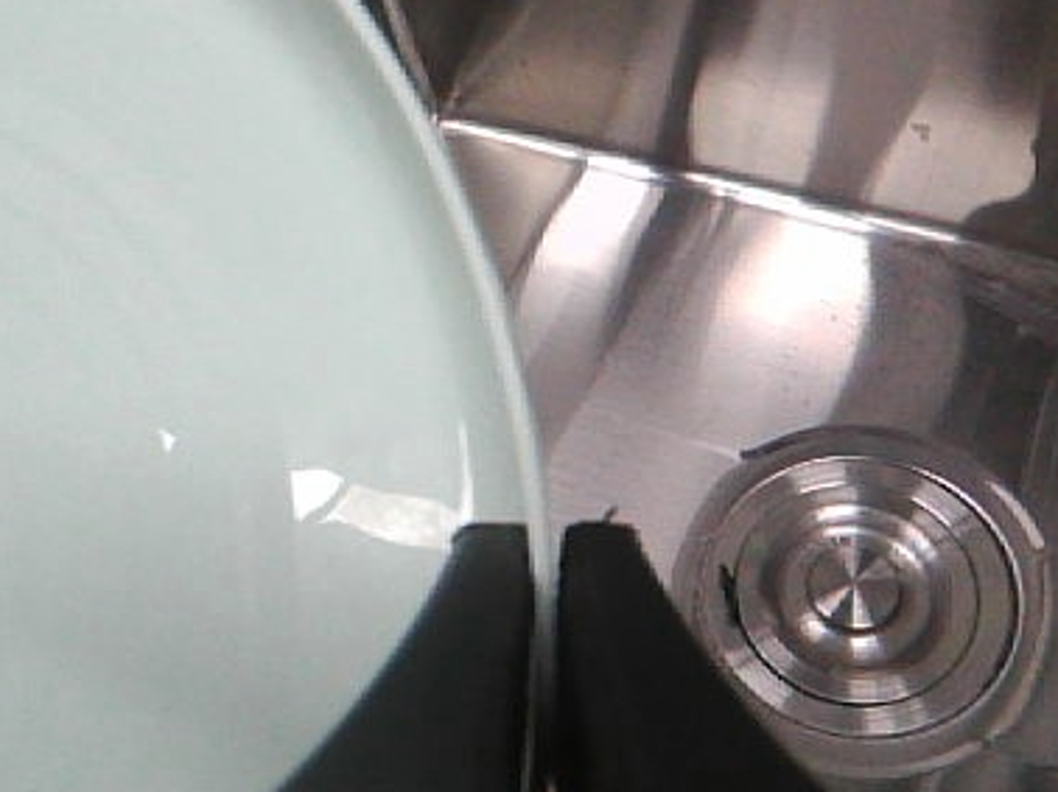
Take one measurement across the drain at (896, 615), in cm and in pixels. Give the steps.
Physical size ~ 13.6 cm
Edge pixels: (744, 463), (1005, 724)
Size in the image = sqrt((1005 - 744)**2 + (724 - 463)**2) = 369 px
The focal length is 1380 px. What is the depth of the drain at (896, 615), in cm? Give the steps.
Depth = focal length * physical size / size in the image = 1380 * 13.6 / 369 = 50.9 cm
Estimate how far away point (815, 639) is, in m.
0.51
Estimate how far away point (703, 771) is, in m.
0.08
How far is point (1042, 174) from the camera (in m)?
0.55
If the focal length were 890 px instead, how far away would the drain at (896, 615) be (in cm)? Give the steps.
Depth = focal length * physical size / size in the image = 890 * 13.6 / 369 = 32.8 cm
